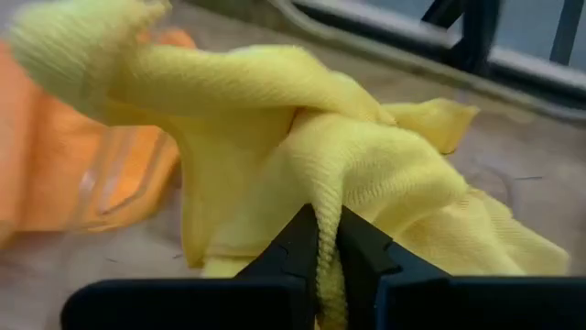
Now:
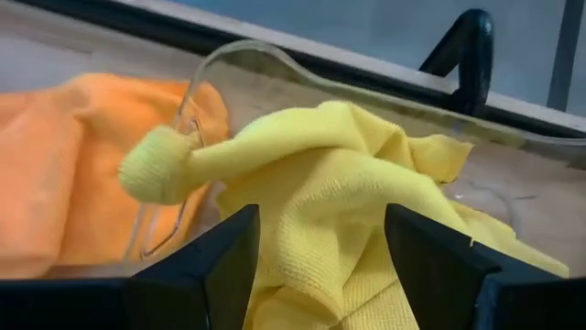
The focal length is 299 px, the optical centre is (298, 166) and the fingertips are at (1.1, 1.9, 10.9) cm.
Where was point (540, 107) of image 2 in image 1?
[545, 63]
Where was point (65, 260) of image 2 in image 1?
[26, 226]
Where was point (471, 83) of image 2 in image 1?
[475, 34]
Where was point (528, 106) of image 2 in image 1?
[533, 62]
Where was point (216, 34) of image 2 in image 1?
out of view
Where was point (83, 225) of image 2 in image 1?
[46, 188]
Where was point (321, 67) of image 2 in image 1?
[314, 10]
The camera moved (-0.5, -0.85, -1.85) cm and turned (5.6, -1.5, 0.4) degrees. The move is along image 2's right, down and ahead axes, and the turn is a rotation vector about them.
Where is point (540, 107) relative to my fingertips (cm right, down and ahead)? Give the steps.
Match in image 1: (545, 63)
Lens distortion: small
With the camera's turn undone = (545, 63) rotated by (-5.6, 1.5, -0.4) degrees = (550, 91)
Disparity in y = 91 − 107 = -16 px
Pixels from centre = 91 − 166 = -75 px
Depth = (focal length × move down − pixels from centre × move ahead) / disparity = (299 × (-0.85) − (-75) × (-1.85)) / (-16) = (-254.15 − 138.75) / (-16) = -392.9 / (-16) = 24.6 cm
Right of the camera ≈ 20.2 cm
Down from the camera ≈ -4.9 cm
From the fingertips = (right, down, depth) − fingertips = (20.2, -4.9, 24.6) − (1.1, 1.9, 10.9) = (19.1, -6.8, 13.7) cm
Between the fingers? no
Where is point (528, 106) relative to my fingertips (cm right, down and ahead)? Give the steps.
Match in image 1: (533, 62)
Lens distortion: small
With the camera's turn undone = (533, 62) rotated by (-5.6, 1.5, -0.4) degrees = (538, 90)
Disparity in y = 90 − 106 = -16 px
Pixels from centre = 90 − 166 = -76 px
Depth = (focal length × move down − pixels from centre × move ahead) / disparity = (299 × (-0.85) − (-76) × (-1.85)) / (-16) = (-254.15 − 140.6) / (-16) = -394.75 / (-16) = 24.7 cm
Right of the camera ≈ 19.3 cm
Down from the camera ≈ -5.0 cm
From the fingertips = (right, down, depth) − fingertips = (19.3, -5.0, 24.7) − (1.1, 1.9, 10.9) = (18.2, -6.9, 13.8) cm
Between the fingers? no
